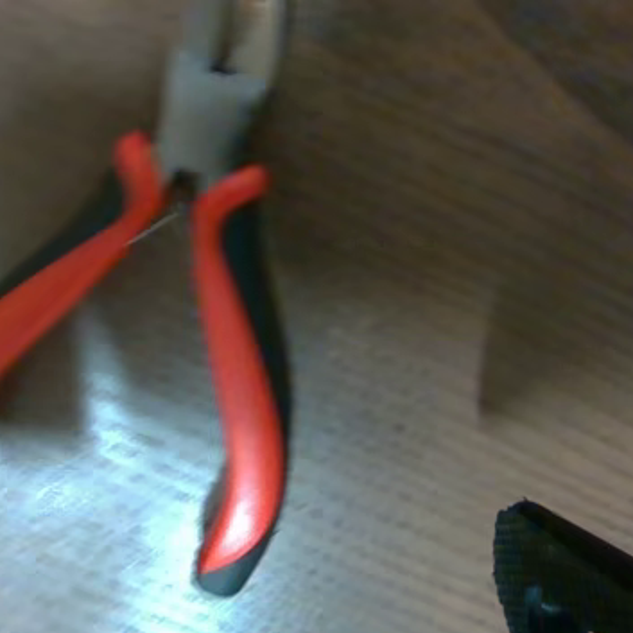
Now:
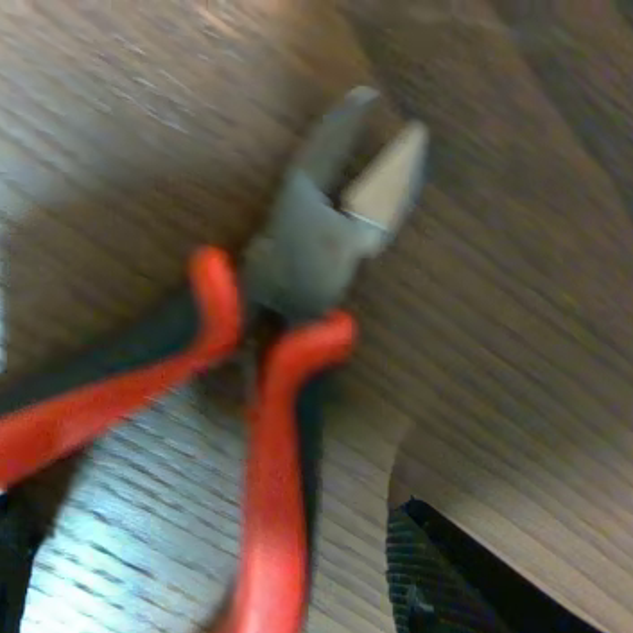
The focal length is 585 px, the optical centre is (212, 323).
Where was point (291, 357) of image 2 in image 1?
[208, 207]
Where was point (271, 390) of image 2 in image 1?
[198, 238]
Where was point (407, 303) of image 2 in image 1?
[320, 153]
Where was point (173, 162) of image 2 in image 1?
[90, 74]
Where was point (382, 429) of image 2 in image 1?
[329, 275]
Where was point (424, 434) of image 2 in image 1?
[368, 273]
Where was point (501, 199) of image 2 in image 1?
[379, 39]
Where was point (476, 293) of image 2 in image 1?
[380, 130]
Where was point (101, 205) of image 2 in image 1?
[43, 124]
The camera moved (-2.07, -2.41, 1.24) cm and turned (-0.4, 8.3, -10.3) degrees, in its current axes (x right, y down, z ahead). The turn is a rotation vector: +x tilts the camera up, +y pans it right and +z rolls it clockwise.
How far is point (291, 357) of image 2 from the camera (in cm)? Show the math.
Match in image 1: (208, 207)
Lens distortion: small
Corrected for the turn = (208, 207) rotated by (0.4, -8.3, 10.3) degrees = (145, 195)
Shift in y = 195 - 357 = -162 px
Pixels from centre = 195 - 323 = -128 px
Depth = (focal length * move down - pixels from centre * move ahead) / shift = (585 * (-2.41) - (-128) * 1.24) / (-162) = (-1409.85 - (-158.72)) / (-162) = -1251.13 / (-162) = 7.7 cm
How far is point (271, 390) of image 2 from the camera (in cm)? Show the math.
Match in image 1: (198, 238)
Lens distortion: small
Corrected for the turn = (198, 238) rotated by (0.4, -8.3, 10.3) degrees = (129, 224)
Shift in y = 224 - 390 = -166 px
Pixels from centre = 224 - 323 = -99 px
Depth = (focal length * move down - pixels from centre * move ahead) / shift = (585 * (-2.41) - (-99) * 1.24) / (-166) = (-1409.85 - (-122.76)) / (-166) = -1287.09 / (-166) = 7.8 cm
